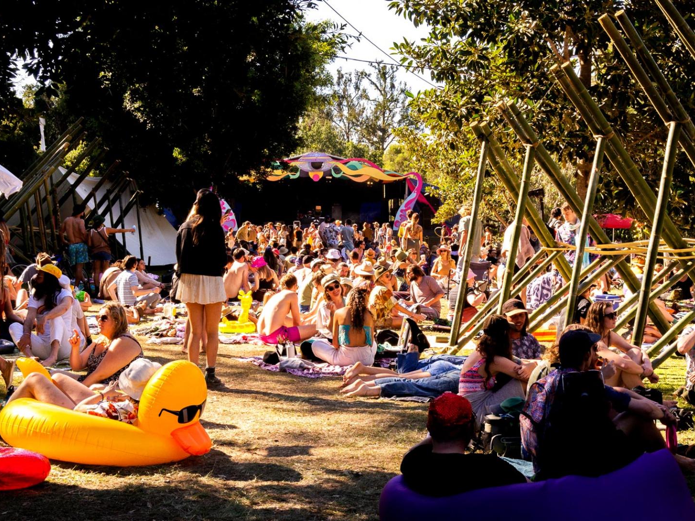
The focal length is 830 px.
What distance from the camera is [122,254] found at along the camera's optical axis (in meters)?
22.7

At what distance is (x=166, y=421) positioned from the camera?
541 centimetres

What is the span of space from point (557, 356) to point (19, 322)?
6.85 m

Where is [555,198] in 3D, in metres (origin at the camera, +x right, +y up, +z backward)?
(7.05, 2.09, -28.35)

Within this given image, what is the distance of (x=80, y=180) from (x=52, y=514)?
17.8 metres

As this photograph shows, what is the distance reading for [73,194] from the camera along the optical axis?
21.5 metres

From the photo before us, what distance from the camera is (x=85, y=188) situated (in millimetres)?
22470

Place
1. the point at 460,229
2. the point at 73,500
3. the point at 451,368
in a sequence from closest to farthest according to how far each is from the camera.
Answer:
the point at 73,500 < the point at 451,368 < the point at 460,229

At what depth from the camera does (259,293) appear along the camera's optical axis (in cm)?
1533

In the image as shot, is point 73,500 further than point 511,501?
Yes

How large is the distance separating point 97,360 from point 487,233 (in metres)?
21.0

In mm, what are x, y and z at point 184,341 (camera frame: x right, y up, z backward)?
(-2013, -1006, -10132)

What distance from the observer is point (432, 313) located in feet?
42.5

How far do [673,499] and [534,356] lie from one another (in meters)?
3.65

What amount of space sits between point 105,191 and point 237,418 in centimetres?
1800

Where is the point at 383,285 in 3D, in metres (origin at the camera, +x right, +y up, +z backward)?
(0.53, -0.37, -12.32)

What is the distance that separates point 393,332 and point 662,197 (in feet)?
13.9

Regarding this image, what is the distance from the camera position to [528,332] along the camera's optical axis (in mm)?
8542

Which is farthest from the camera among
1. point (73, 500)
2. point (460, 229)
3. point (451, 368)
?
point (460, 229)

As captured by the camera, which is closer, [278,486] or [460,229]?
[278,486]

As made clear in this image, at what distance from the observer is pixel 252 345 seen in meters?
11.2

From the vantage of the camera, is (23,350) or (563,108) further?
(563,108)

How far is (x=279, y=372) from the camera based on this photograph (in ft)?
30.4
